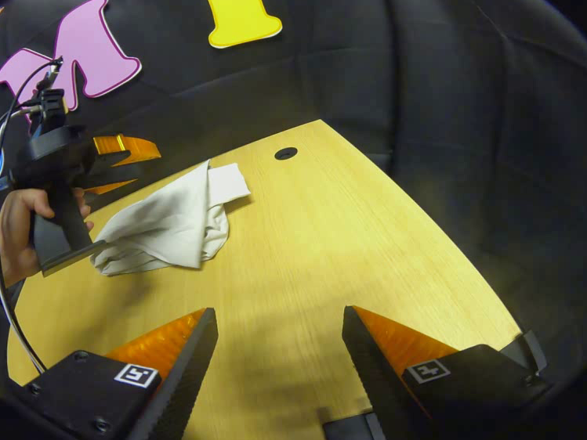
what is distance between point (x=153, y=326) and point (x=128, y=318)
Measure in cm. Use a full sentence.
The real-world distance between point (x=153, y=326) and point (x=128, y=318) is approximately 6.5 cm.
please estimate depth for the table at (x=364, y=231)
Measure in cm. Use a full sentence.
The photo places the table at (x=364, y=231) at a depth of 34.2 cm.
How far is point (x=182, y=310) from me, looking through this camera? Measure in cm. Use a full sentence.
In this image, the depth of point (x=182, y=310) is roughly 31.6 cm.
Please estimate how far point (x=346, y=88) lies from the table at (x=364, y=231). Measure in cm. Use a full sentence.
A string stretched from point (x=346, y=88) to the table at (x=364, y=231) would measure 48.7 cm.
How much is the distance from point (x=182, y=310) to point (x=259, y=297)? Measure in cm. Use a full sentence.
Point (x=259, y=297) lies at a distance from point (x=182, y=310) of about 12.1 cm.
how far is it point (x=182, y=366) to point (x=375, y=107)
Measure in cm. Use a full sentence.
The real-world distance between point (x=182, y=366) and point (x=375, y=107) is approximately 73.3 cm.
